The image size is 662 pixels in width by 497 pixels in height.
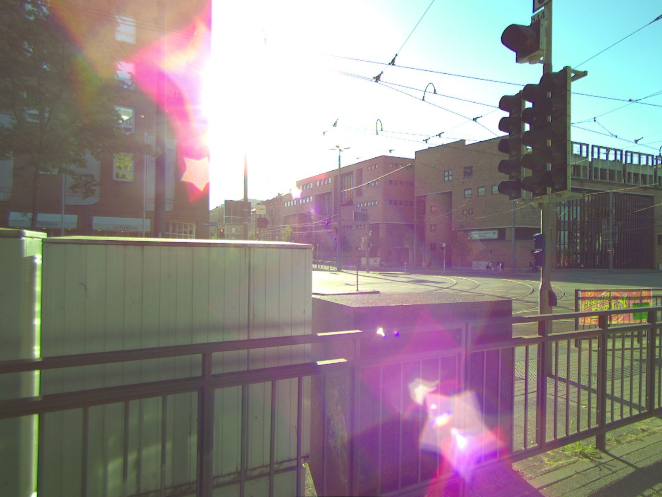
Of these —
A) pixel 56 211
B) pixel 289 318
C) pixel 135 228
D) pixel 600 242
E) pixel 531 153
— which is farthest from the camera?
pixel 600 242

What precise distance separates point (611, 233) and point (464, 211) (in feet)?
69.3

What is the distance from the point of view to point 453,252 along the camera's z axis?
203ft

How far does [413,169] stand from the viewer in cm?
7729

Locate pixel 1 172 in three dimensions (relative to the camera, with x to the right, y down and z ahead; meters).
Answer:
(-15.10, -3.33, 19.24)

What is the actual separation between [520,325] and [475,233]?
60805 millimetres

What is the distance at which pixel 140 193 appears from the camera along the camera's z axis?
21.8 m

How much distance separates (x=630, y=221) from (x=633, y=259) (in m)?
6.15

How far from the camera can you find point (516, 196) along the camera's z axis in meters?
5.21

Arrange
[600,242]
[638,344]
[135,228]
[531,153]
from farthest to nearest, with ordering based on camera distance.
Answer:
[600,242] → [135,228] → [638,344] → [531,153]

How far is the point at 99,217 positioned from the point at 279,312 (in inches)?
748

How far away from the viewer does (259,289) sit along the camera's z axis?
19019 millimetres

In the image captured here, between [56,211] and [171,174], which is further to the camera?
[56,211]

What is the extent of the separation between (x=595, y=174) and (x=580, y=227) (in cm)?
1054

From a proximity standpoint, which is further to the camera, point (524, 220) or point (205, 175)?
point (524, 220)

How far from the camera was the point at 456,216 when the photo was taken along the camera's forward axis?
69408 mm

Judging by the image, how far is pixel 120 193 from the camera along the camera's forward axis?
25622mm

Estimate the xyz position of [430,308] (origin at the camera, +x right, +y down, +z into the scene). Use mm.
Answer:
(2912, 1705, 11858)

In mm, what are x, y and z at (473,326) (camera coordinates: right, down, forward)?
(3193, 1676, 9029)

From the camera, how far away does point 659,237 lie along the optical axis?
76647mm

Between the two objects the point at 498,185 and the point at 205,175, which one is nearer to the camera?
the point at 498,185

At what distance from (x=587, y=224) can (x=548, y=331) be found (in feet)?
218

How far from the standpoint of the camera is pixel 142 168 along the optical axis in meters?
21.9
